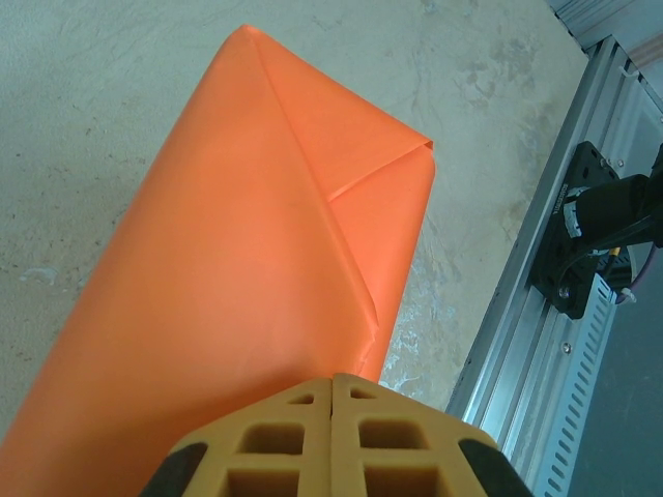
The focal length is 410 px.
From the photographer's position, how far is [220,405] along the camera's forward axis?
0.081 meters

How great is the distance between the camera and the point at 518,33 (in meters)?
0.438

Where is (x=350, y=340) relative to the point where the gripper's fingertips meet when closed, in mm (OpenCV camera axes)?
(5, -12, 1)

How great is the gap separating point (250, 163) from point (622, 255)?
0.479 metres

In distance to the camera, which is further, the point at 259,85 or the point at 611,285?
the point at 611,285

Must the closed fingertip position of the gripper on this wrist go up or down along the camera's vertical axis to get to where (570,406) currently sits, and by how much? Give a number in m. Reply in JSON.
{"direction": "down", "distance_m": 0.109}

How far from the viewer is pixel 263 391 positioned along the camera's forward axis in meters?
0.086

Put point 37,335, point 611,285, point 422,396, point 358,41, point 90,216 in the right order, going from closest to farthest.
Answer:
point 37,335, point 90,216, point 422,396, point 358,41, point 611,285

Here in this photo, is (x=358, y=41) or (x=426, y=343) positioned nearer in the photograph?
(x=426, y=343)

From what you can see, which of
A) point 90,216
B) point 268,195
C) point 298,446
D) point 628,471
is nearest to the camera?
point 298,446

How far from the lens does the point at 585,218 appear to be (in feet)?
1.225

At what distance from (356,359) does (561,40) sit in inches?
21.48

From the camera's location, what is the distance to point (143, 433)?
0.247ft

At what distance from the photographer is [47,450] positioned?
71 millimetres

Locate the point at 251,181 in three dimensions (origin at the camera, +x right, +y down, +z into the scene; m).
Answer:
(-0.018, -0.015, 0.093)

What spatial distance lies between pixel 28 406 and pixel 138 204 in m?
0.043

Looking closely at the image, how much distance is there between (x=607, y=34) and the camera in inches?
21.36

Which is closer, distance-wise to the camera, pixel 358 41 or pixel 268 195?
pixel 268 195

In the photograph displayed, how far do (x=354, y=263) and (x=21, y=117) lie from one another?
0.692 ft

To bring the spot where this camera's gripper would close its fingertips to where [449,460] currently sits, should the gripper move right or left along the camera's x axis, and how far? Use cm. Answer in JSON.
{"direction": "right", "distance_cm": 1.7}

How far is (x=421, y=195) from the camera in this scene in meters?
0.120

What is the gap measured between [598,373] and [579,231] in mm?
138

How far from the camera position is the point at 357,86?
318 mm

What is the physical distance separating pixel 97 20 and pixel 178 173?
0.216 metres

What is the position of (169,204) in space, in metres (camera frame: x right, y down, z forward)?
(-0.033, -0.009, 0.085)

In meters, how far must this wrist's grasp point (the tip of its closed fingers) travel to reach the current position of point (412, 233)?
0.051

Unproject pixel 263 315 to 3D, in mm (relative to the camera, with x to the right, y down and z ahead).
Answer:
(-14, 15, 89)
